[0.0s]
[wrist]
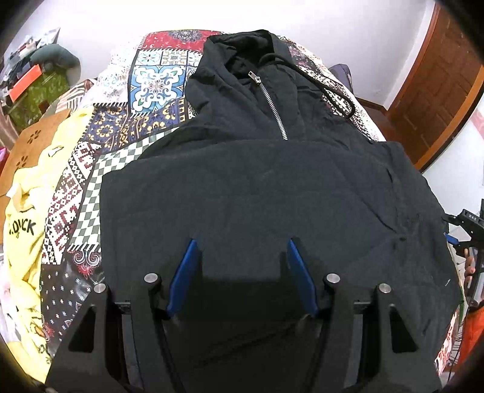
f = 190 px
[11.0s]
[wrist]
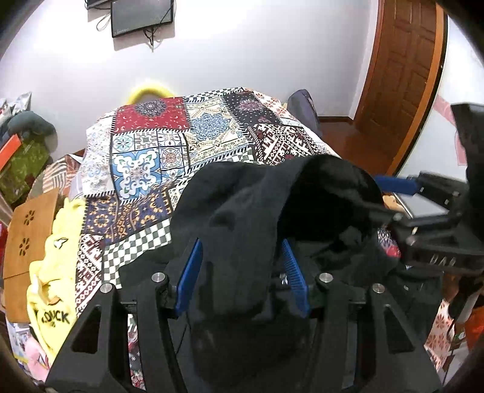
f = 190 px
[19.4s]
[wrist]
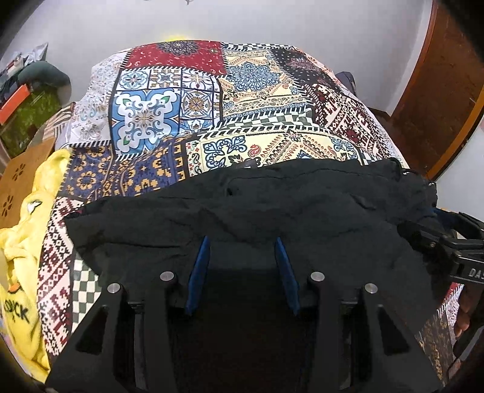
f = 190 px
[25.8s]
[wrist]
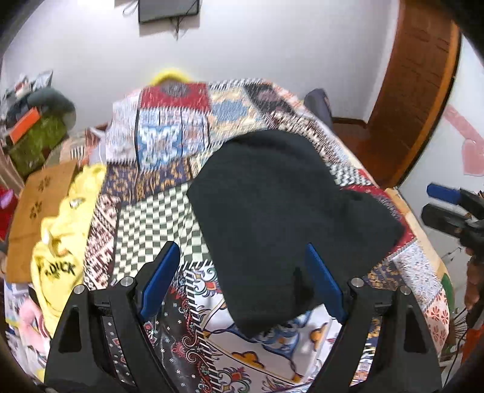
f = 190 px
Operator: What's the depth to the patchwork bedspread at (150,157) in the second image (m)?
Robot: ~0.425 meters
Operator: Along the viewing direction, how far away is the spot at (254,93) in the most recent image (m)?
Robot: ~0.603 meters
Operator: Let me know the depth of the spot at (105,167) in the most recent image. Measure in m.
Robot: ~0.391 meters
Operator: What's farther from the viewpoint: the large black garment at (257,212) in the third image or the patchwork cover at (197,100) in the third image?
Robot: the patchwork cover
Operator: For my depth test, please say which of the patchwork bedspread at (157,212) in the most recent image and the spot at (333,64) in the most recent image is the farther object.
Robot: the spot at (333,64) in the most recent image
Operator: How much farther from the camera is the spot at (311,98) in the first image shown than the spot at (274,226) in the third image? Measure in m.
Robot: 0.126 meters
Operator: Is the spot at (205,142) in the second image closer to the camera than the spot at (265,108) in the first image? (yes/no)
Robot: no
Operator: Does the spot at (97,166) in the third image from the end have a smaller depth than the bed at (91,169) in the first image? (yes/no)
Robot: no
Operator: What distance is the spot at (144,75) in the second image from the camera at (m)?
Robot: ~0.942 meters
